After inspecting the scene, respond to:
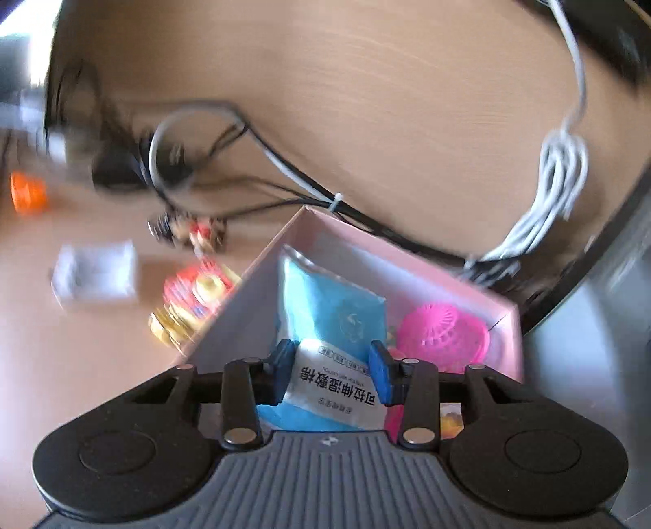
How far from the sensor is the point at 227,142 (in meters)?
0.318

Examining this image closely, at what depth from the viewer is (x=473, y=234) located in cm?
30.6

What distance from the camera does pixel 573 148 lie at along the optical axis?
0.187m

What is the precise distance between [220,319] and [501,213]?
0.285 metres

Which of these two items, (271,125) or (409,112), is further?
(271,125)

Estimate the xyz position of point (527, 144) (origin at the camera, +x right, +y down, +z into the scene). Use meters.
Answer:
(0.191, -0.125, 0.227)

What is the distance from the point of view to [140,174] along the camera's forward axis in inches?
11.06

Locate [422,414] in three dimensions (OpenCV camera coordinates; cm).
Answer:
(2.2, 3.3, 6.4)

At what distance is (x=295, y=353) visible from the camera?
0.403ft

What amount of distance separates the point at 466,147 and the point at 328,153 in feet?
0.460

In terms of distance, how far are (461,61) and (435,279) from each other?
0.648 ft

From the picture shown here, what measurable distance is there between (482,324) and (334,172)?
210 mm

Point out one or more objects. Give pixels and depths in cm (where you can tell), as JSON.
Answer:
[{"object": "blue wet-wipe packet", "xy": [334, 318], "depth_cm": 13.3}, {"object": "coiled white cable", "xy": [561, 171]}]

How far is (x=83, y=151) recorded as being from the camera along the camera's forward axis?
1.032 ft

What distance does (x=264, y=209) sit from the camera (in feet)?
1.019

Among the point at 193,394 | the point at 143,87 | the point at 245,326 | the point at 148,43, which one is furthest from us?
the point at 143,87

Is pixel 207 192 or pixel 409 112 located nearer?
pixel 409 112

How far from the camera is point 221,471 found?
45 mm
